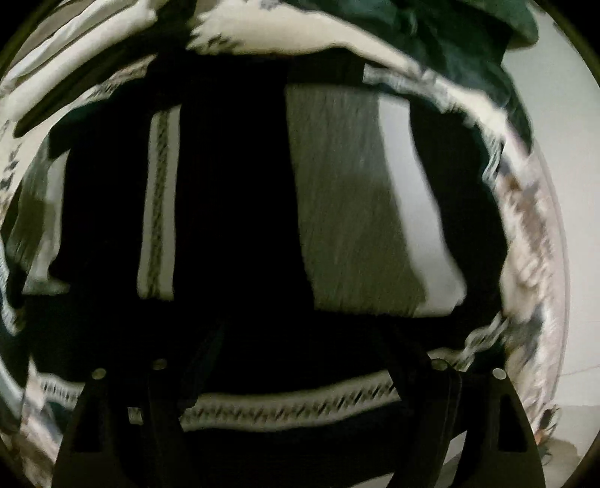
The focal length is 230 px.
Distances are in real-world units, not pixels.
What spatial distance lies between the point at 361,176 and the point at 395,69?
0.106 metres

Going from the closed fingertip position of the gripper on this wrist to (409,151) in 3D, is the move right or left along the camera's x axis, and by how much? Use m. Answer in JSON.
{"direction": "right", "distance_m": 0.066}

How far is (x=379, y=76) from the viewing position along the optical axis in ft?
0.386

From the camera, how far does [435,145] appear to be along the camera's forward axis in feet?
0.390

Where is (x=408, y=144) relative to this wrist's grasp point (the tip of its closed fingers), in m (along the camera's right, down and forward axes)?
(0.067, -0.104, -0.013)

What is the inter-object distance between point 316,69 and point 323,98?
28mm

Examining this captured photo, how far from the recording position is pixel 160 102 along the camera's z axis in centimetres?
10.2

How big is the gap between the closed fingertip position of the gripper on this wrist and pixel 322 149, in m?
0.095

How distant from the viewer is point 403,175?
0.378 ft

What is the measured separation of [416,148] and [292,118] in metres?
0.076

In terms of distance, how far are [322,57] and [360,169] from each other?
9.0 cm

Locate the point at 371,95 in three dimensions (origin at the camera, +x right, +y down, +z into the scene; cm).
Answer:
(4.7, -10.2, 11.6)

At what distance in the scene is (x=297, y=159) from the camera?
111 millimetres

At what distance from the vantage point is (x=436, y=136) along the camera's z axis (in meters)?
0.120

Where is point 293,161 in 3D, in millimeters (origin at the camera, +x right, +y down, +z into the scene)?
(-2, -48, 111)

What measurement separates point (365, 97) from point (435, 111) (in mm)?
59

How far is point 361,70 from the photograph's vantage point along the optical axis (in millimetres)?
116

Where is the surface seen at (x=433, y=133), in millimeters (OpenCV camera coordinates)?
(92, -82, 120)

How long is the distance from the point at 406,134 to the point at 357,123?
34 mm

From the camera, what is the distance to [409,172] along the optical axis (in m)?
0.116

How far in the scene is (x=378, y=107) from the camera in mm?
115
